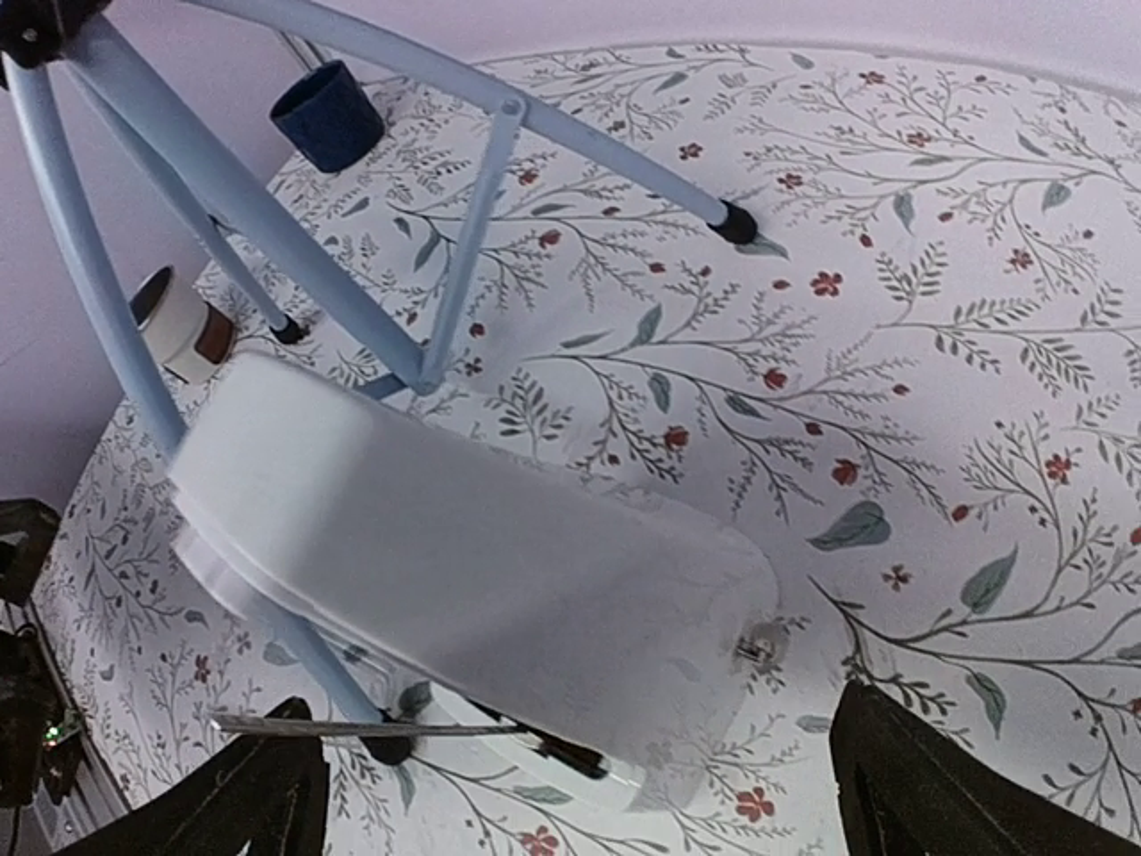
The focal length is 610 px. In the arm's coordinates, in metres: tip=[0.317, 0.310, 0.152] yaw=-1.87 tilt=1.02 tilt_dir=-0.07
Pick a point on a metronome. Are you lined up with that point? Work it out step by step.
Metronome: at (482, 591)
Going straight down, the gripper lands at: (677, 738)
Error right in the image ≈ -0.004 m
Error up in the image ≈ 0.021 m
Image right, in the arm's axes = (cos(yaw), sin(yaw)) = (cos(-1.87), sin(-1.87)) = (-0.295, -0.956)
Image up, in the arm's axes = (-sin(yaw), cos(yaw)) = (0.956, -0.295)
Move = error right * image right + error up * image up = -0.004 * (-0.295, -0.956) + 0.021 * (0.956, -0.295) = (0.021, -0.002) m
New position = tip + move = (0.317, 0.310) + (0.021, -0.002) = (0.338, 0.308) m
Length of the move = sqrt(0.021^2 + (-0.002)^2) = 0.021 m
Lined up (within 0.02 m)? 0.021 >= 0.02, so no
